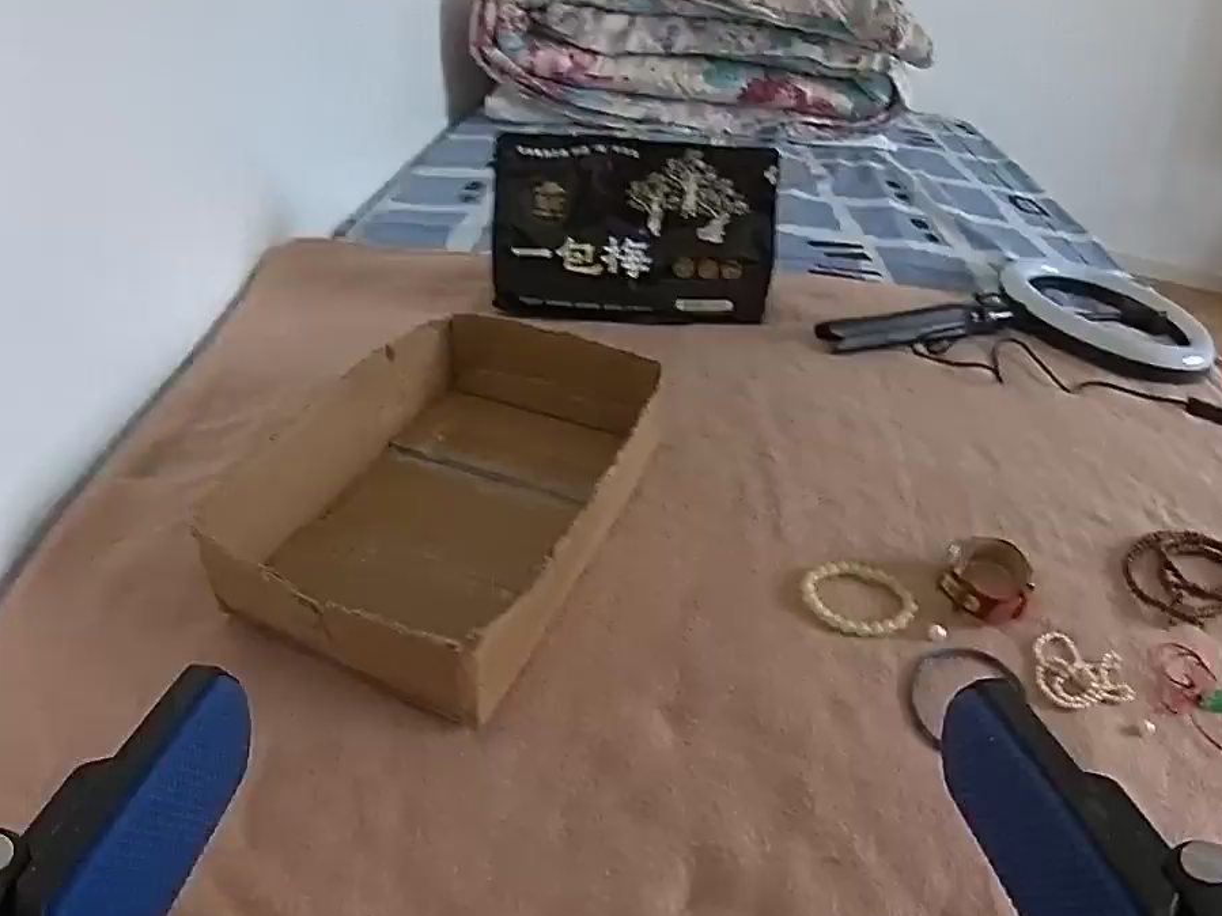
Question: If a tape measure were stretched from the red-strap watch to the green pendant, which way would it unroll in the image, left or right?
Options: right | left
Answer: right

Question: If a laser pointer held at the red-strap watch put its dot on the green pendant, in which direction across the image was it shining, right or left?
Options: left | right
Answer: right

